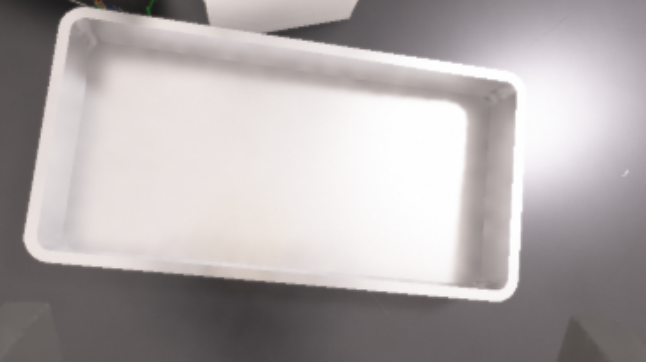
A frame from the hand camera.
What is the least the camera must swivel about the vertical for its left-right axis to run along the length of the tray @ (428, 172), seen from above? 5 deg
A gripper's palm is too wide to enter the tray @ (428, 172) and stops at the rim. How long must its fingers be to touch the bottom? 2.4 cm
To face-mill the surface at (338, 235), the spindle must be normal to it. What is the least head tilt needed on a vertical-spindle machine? 0 deg
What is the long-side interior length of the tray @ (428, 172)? 20.3 cm
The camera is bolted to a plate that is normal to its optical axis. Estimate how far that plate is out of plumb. 78 deg
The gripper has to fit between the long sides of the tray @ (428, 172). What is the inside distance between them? 9.9 cm
